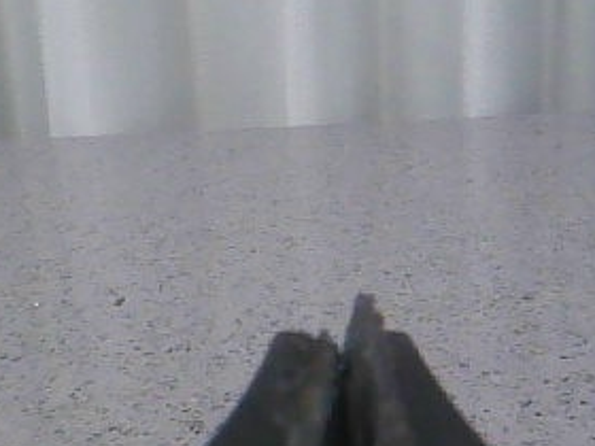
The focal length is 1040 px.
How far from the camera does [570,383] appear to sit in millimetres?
363

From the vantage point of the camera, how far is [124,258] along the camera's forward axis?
51.3cm

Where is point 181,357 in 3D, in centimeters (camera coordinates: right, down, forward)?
(-4.4, 5.1, 40.2)

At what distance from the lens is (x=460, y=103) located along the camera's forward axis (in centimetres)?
75.5

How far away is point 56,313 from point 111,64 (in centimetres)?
33.7

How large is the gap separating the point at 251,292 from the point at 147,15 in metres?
0.35

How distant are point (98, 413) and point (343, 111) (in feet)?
1.42

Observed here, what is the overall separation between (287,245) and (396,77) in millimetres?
285

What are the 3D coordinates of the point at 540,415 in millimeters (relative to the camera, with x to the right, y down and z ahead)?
(80, 63, 344)

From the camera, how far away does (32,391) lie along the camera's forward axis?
386mm

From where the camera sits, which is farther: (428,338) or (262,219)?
(262,219)

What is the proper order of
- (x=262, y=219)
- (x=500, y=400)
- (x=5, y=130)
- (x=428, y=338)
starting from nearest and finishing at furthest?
(x=500, y=400), (x=428, y=338), (x=262, y=219), (x=5, y=130)

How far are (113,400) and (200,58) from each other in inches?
16.92

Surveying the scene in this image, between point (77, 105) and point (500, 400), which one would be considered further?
point (77, 105)

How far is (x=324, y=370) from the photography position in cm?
10.8

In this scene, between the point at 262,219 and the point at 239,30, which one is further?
the point at 239,30

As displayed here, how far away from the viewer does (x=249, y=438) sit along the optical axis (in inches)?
3.67

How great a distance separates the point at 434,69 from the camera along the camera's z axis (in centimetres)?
75.1

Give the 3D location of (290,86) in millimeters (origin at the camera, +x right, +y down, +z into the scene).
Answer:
(-5, -99, 750)

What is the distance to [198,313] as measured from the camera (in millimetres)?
442

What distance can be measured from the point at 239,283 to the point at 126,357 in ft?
0.26

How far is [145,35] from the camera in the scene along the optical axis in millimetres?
752

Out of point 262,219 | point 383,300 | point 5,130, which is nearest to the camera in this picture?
point 383,300
